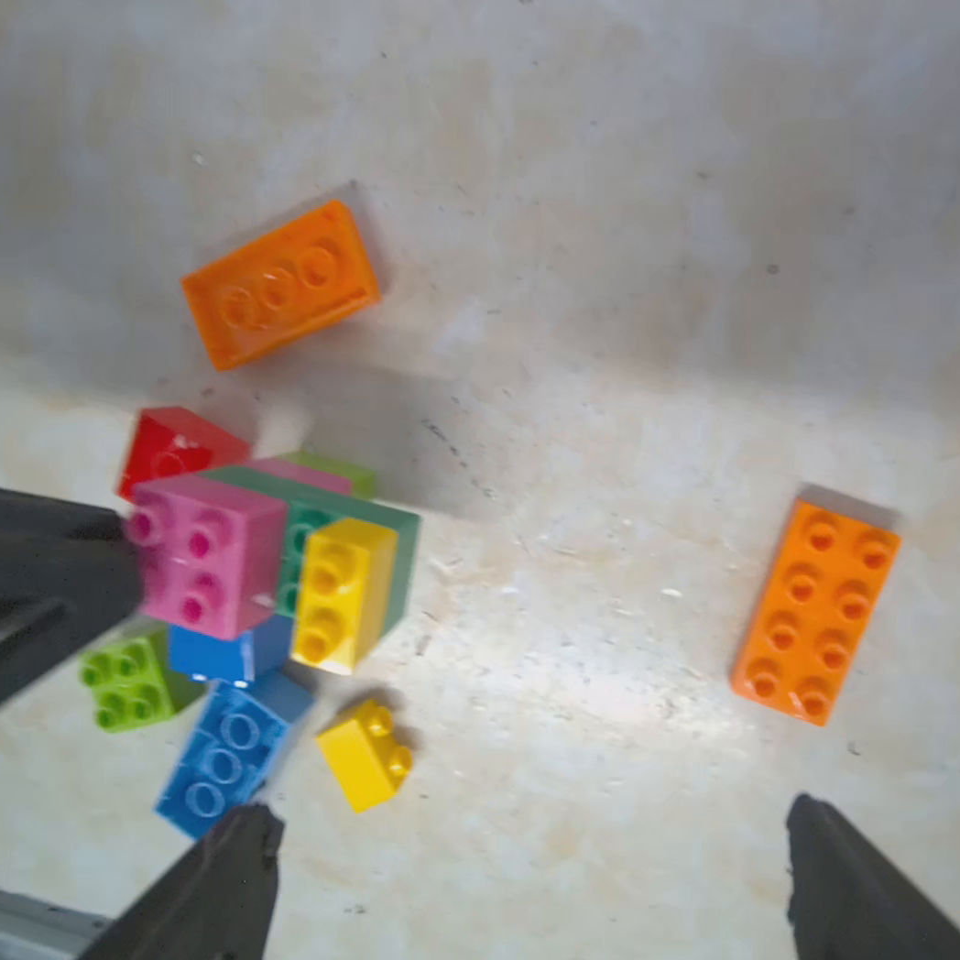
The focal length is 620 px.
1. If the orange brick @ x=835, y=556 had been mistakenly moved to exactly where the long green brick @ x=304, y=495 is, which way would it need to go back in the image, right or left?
Right.
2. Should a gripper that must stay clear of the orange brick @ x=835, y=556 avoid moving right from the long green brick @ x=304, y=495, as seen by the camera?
Yes.
